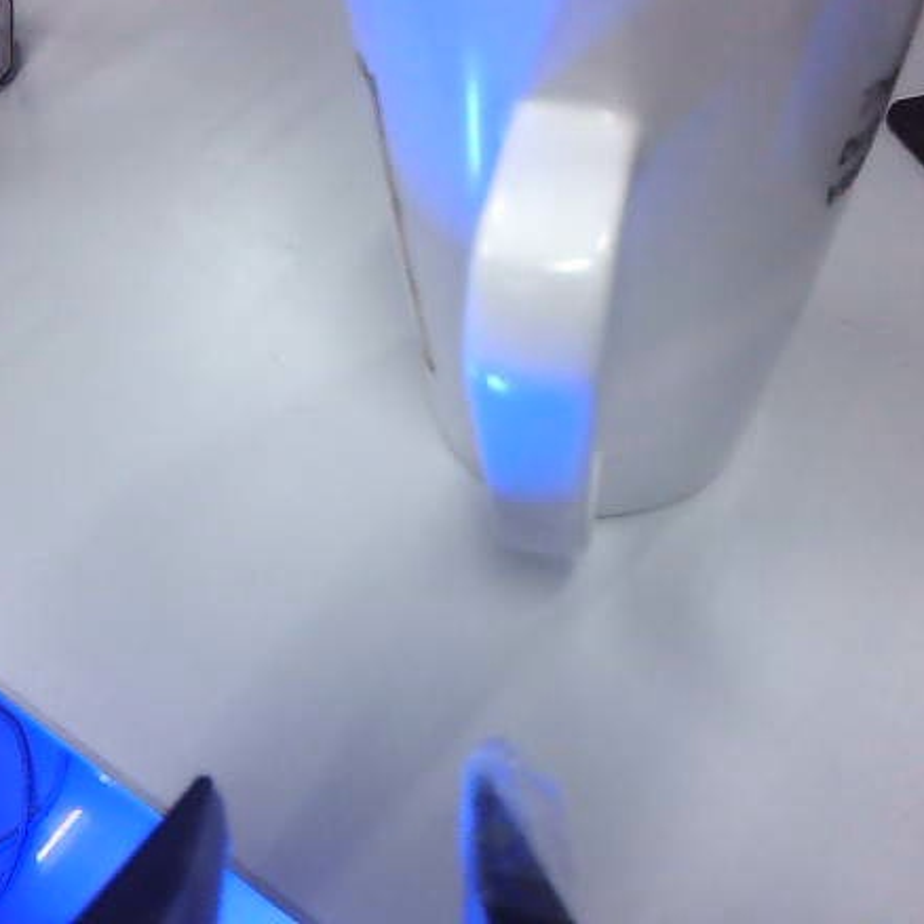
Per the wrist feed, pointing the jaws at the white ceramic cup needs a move up.
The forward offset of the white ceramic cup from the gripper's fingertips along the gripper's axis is 4.4 centimeters.
